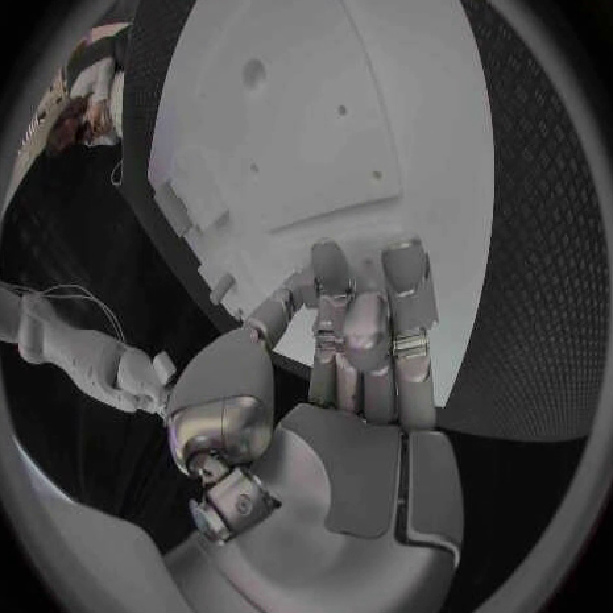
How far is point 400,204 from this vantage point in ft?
0.262

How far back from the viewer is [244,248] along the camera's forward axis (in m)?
0.175

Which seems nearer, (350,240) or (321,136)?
(321,136)

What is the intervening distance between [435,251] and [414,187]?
0.032 metres

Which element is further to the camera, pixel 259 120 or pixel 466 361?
pixel 466 361

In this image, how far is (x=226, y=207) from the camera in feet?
0.478

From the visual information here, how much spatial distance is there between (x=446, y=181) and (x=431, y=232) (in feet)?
0.079

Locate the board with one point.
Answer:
(317, 133)

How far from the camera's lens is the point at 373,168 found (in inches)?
2.78

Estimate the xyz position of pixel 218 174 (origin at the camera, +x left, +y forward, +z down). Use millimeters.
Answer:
(74, 125, -88)

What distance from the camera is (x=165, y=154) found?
0.138 metres

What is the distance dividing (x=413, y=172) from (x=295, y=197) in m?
0.068

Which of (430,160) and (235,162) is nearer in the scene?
(430,160)

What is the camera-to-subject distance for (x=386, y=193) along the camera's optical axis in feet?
0.247

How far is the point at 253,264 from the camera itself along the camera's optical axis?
0.608 ft

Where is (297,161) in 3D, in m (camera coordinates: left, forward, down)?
(0.005, 0.087, -0.064)

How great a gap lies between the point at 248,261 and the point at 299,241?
0.265 feet

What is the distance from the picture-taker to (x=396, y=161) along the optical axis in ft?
0.207
